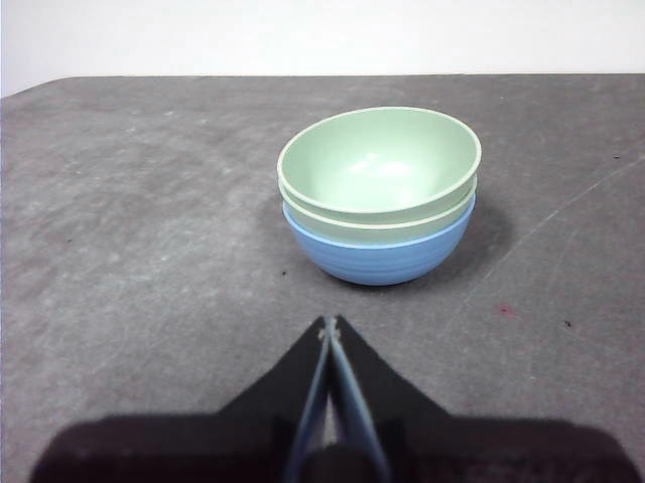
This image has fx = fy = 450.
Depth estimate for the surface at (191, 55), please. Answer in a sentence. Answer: In this image, the depth of the surface at (191, 55) is roughly 80.0 centimeters.
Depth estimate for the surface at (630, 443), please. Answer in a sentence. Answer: In this image, the depth of the surface at (630, 443) is roughly 21.8 centimeters.
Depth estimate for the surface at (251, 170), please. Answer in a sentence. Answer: In this image, the depth of the surface at (251, 170) is roughly 50.8 centimeters.
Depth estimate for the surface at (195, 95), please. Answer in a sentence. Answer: In this image, the depth of the surface at (195, 95) is roughly 77.1 centimeters.
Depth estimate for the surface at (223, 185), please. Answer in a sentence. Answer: In this image, the depth of the surface at (223, 185) is roughly 48.3 centimeters.
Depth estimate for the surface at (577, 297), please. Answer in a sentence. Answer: In this image, the depth of the surface at (577, 297) is roughly 29.9 centimeters.
